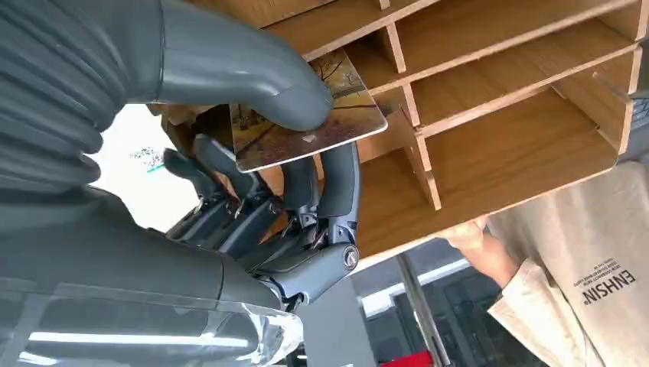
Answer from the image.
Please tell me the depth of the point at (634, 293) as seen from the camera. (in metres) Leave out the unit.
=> 0.576
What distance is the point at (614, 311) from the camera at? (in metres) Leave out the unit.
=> 0.586
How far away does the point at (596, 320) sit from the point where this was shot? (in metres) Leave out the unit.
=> 0.602
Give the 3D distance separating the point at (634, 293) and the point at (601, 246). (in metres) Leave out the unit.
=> 0.090
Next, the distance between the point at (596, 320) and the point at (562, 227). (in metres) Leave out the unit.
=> 0.177
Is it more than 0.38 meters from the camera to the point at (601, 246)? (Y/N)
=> Y
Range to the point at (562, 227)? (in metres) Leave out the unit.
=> 0.669
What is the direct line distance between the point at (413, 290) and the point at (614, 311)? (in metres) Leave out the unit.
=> 0.780
